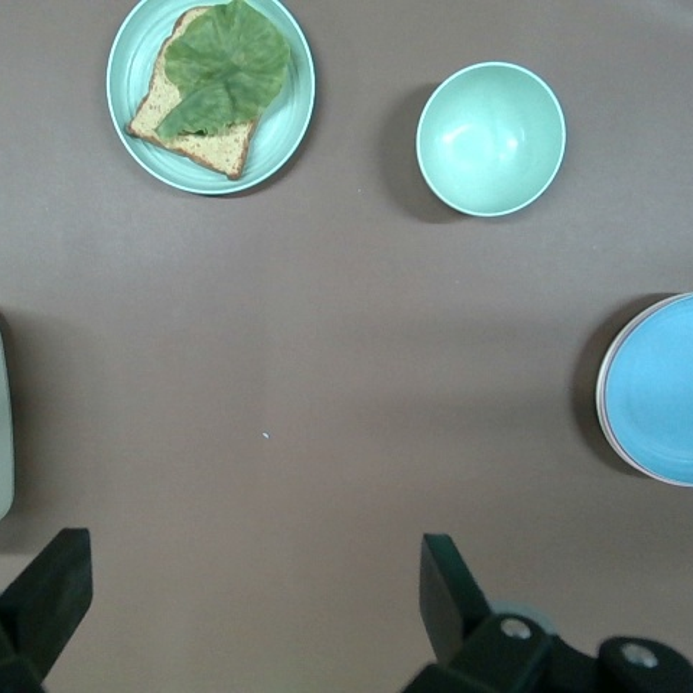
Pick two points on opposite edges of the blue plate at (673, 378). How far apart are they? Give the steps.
Physical size ≈ 19.2 cm
Edges: (672, 298), (672, 482)
Size in the image = 482 - 298 = 184 px
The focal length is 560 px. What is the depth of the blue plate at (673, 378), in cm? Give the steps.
Depth = focal length · physical size / size in the image = 560 · 19.2 / 184 = 58.4 cm
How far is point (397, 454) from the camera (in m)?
0.607
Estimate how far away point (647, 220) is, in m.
0.564
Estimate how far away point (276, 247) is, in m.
0.575
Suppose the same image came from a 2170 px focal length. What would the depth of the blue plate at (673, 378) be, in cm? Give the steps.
Depth = focal length · physical size / size in the image = 2170 · 19.2 / 184 = 226.4 cm
